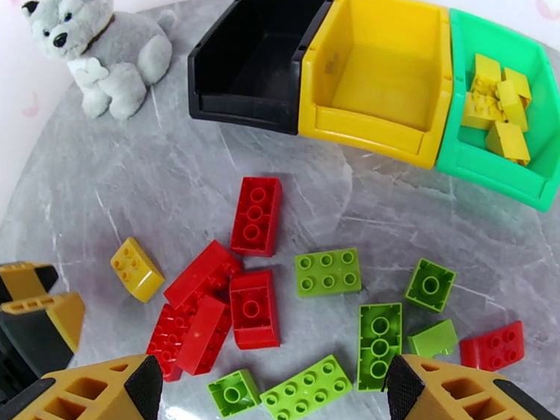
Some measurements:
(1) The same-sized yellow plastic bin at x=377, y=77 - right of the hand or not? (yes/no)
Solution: Yes
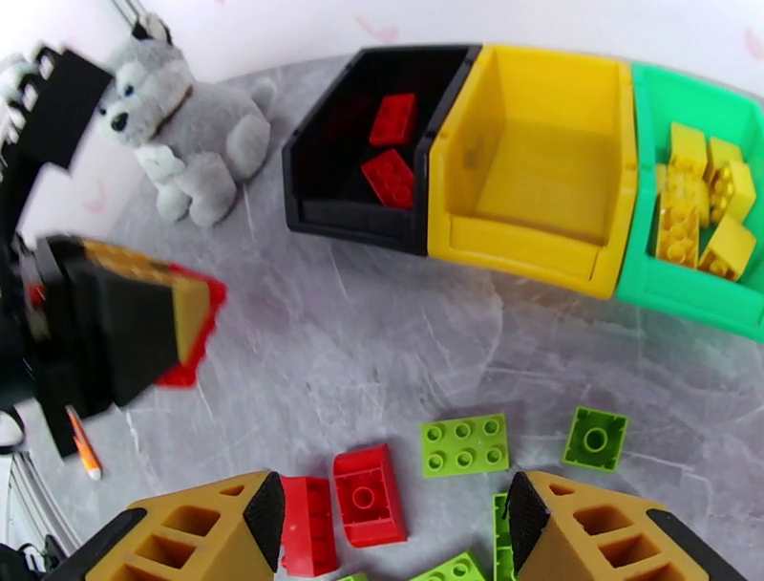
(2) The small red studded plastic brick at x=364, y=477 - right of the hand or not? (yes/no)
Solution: No
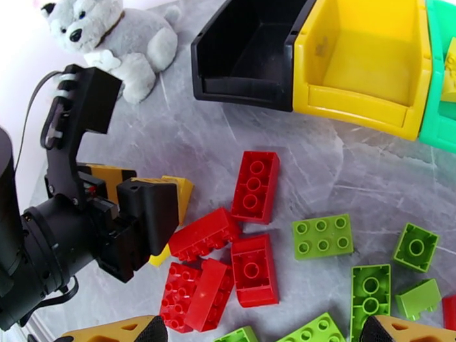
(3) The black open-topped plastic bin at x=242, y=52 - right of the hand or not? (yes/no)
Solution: No
